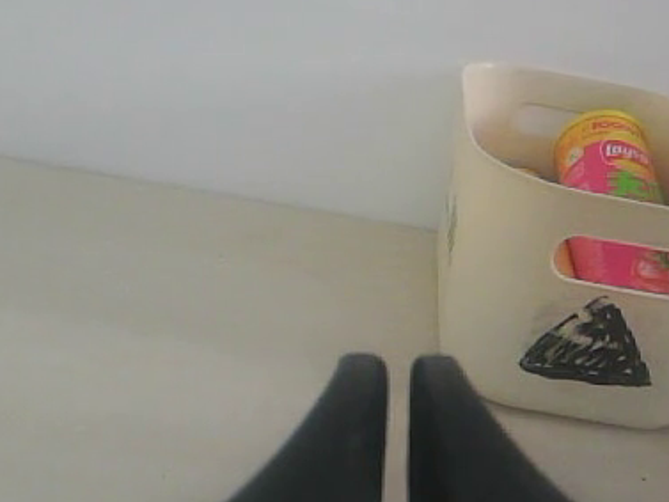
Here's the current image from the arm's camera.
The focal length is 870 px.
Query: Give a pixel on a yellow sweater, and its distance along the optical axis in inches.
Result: not in view
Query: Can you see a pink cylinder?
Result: yes
